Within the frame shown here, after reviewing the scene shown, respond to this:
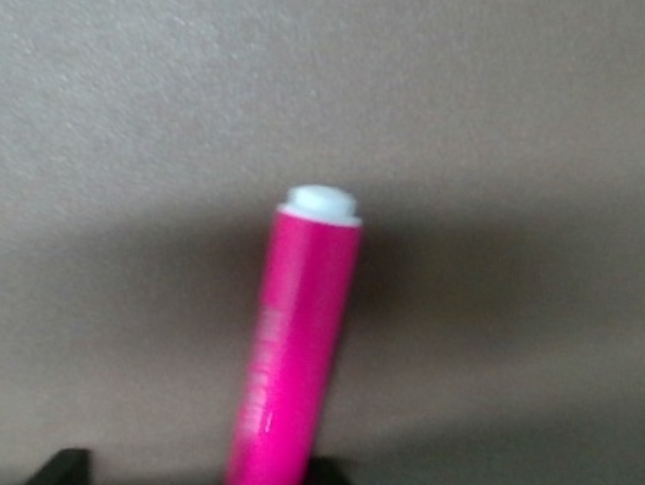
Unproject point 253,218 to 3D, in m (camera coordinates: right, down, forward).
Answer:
(-0.014, -0.005, 0.138)

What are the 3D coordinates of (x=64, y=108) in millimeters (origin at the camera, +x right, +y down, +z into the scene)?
(-52, -27, 132)

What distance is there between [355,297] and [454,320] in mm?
21

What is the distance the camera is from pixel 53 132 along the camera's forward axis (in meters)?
0.133

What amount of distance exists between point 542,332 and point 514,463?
28 millimetres

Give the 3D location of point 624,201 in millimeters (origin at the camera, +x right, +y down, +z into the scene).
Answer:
(59, -8, 143)

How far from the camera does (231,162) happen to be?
5.35 inches

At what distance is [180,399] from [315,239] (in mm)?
48

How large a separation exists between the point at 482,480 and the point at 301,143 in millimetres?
80

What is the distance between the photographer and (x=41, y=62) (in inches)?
5.13

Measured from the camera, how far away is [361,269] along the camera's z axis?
0.141 metres

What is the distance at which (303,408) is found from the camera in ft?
0.423

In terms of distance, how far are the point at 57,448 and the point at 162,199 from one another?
0.059 m

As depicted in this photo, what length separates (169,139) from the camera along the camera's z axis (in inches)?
5.29

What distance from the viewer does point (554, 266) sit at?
144 millimetres

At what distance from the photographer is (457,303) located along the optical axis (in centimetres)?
14.3

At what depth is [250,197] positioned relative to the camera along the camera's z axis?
0.137m

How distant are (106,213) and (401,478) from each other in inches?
3.28
